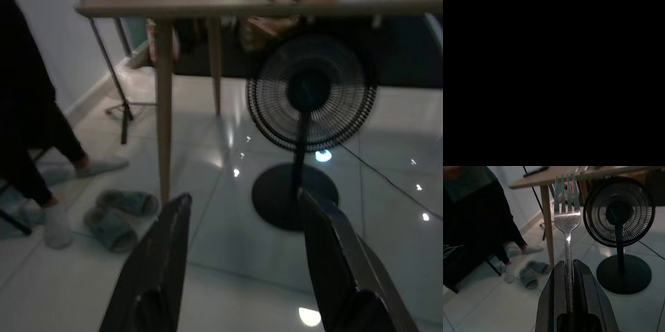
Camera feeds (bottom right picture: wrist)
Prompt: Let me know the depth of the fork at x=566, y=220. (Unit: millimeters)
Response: It's roughly 126 millimeters from the lens.

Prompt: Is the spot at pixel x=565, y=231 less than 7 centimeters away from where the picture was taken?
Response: no

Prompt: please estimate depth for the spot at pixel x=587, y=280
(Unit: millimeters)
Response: It's 81 millimeters away.

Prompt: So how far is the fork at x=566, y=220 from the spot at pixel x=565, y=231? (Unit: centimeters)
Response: Looks like 1.1 centimeters.

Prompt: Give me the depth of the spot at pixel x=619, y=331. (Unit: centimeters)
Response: 6.4 centimeters or so.

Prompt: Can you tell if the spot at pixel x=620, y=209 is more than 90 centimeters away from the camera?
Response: no

